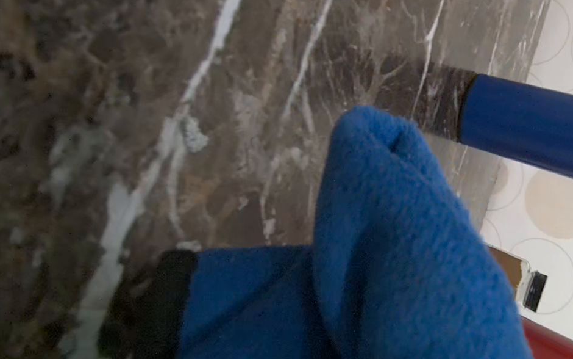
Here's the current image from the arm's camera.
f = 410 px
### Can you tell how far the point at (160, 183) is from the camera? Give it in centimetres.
14.1 centimetres

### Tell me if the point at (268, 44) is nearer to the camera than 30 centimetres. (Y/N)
Y

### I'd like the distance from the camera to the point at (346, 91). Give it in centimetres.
20.0 centimetres

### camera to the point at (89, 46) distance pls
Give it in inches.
4.5 inches

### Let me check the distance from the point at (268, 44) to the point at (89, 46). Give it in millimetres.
59 millimetres

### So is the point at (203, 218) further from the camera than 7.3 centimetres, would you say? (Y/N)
Y

